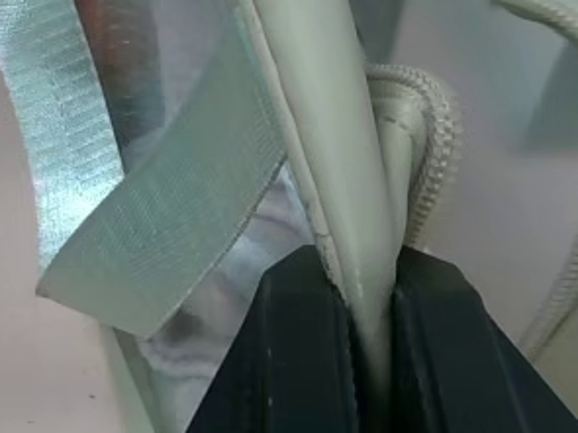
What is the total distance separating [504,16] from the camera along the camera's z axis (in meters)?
0.09

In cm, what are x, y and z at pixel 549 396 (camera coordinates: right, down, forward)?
(2.3, 1.6, 6.8)

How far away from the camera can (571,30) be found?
87mm

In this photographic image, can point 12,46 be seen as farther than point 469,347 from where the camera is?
Yes

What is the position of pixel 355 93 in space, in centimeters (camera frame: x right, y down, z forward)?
(0.7, -1.3, 8.1)

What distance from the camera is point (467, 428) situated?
0.07 metres

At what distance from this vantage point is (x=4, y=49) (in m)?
0.19

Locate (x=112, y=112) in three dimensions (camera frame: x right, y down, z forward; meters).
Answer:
(-0.043, -0.026, 0.189)

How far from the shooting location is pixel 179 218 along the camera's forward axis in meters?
0.12

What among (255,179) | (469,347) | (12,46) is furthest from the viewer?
(12,46)

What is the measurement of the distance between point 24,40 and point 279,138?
4.82 inches

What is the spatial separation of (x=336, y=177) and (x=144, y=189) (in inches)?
2.08

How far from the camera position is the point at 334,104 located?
0.08 meters

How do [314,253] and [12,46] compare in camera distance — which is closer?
[314,253]

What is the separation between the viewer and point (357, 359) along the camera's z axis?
7.9 centimetres

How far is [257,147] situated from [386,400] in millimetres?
34

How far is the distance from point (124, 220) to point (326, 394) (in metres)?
0.07

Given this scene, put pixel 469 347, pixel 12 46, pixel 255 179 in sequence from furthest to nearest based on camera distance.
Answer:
pixel 12 46
pixel 255 179
pixel 469 347

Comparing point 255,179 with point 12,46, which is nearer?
point 255,179

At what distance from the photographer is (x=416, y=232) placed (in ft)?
0.29

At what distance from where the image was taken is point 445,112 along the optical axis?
0.294ft

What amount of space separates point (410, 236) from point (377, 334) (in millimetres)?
15
